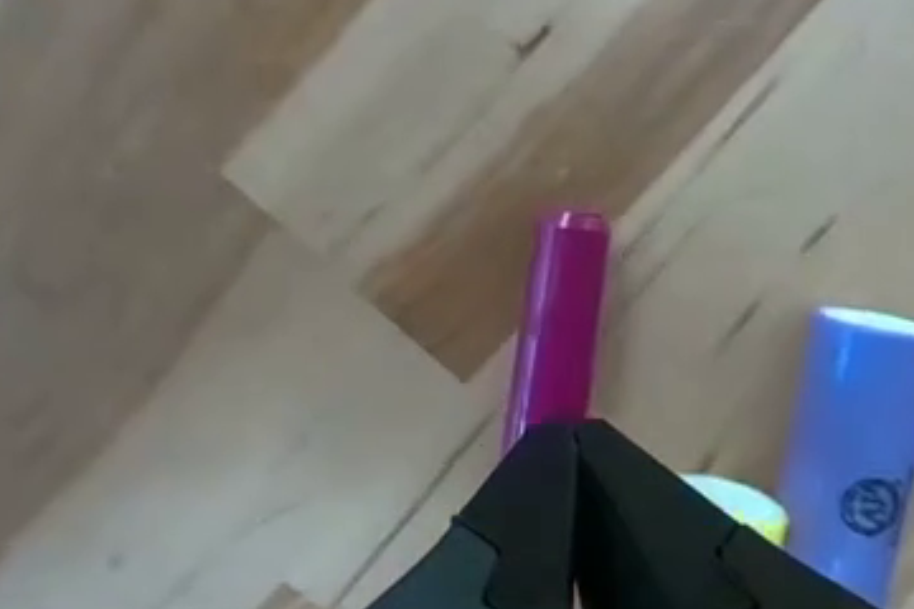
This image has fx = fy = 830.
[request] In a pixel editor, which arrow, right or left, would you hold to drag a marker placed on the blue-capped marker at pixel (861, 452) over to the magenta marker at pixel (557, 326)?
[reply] left
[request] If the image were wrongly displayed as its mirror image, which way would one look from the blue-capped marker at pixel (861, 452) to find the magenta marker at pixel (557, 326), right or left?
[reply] right
